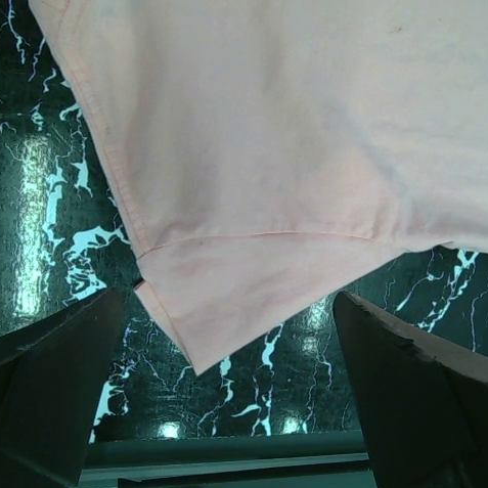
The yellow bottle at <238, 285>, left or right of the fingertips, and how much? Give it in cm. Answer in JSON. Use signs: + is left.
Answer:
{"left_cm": null}
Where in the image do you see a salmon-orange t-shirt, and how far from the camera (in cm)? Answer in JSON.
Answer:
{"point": [312, 153], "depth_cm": 26.8}
